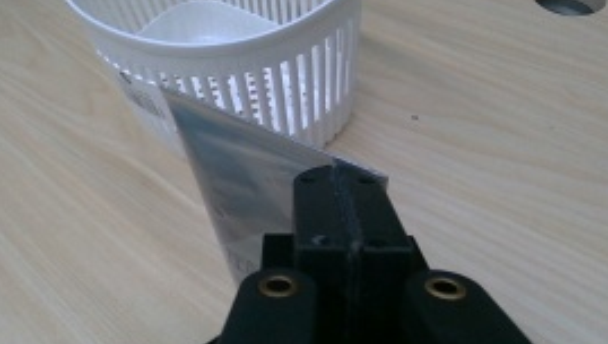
Operator: If I'm looking through this camera, how far away is the spot at pixel (x=335, y=123)?
Robot: 27.9 cm
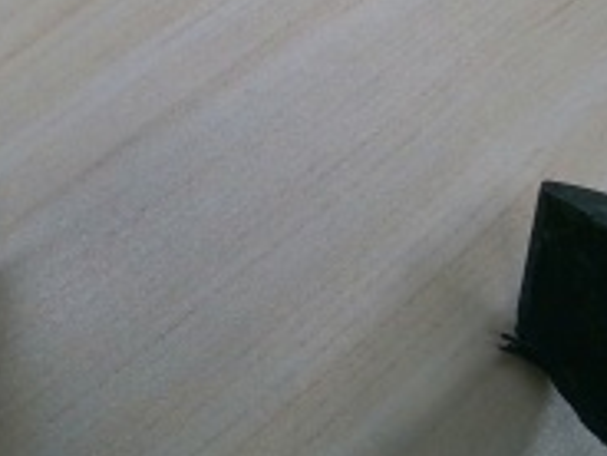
Operator: If I'm looking through this camera, how far away is the spot at pixel (x=28, y=375)?
Robot: 10.0 cm
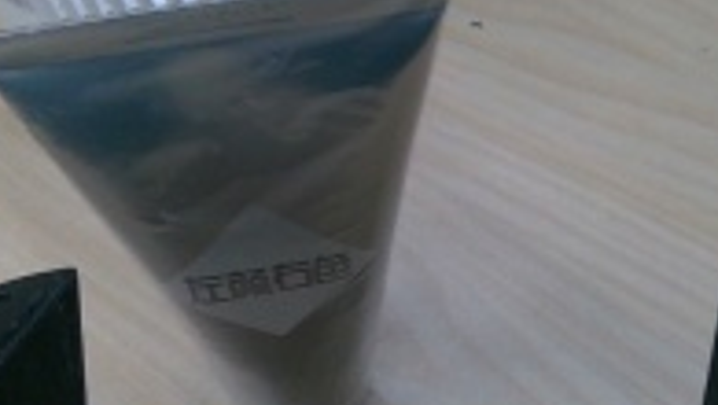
Operator: If I'm looking through this camera, how far away is the spot at pixel (x=568, y=167)?
Robot: 25.9 cm
